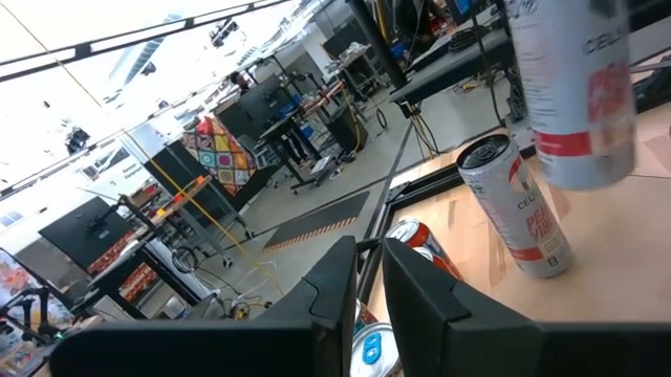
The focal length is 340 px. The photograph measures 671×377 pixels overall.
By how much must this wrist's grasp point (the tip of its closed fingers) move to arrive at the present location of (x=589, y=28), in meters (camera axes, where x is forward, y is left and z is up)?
(0.073, -0.127, 0.108)

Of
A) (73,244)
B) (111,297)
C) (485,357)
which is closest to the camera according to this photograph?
(485,357)

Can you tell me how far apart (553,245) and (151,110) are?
547.4cm

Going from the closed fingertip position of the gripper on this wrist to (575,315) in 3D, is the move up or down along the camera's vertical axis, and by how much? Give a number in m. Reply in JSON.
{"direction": "down", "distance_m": 0.096}

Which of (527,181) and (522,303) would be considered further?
(522,303)

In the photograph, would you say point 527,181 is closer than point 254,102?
Yes

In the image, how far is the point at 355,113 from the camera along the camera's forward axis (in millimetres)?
4990

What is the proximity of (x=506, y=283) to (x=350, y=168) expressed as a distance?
12.433 feet

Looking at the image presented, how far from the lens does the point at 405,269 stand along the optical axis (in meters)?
0.081

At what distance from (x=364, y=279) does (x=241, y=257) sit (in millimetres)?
3652

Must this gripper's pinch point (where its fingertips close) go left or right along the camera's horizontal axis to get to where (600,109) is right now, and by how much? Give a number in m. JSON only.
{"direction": "right", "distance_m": 0.146}

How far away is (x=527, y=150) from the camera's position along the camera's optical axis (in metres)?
0.625

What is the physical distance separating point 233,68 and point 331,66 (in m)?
1.513

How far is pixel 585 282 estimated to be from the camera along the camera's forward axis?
32.9 cm

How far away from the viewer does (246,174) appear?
5.628 metres

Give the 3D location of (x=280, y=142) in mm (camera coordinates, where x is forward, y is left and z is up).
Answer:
(4665, 796, 670)

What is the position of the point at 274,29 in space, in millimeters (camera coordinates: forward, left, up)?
(5175, 984, 2482)

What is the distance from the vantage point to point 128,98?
466.0 cm

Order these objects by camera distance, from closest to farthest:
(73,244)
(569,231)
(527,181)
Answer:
(527,181) → (569,231) → (73,244)

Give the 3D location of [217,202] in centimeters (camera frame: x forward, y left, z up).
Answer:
(459.3, 163.7, -14.8)

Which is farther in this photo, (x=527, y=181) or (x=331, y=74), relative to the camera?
(x=331, y=74)

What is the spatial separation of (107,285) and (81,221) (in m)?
0.562

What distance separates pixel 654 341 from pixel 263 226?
4.557 meters

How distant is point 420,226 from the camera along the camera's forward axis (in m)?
0.454

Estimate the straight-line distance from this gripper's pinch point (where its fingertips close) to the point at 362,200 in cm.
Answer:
308.4

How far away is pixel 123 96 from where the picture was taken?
15.154ft

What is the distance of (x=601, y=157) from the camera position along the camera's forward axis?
0.214 metres
